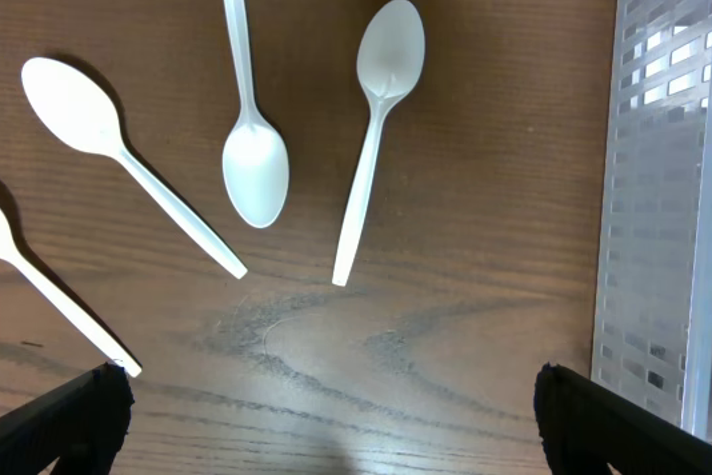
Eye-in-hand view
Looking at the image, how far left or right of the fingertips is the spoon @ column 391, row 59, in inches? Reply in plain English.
1.4 in to the right, approximately.

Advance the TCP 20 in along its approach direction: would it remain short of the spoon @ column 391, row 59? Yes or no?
No.

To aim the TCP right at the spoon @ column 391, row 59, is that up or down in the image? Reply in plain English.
Move up in the image.

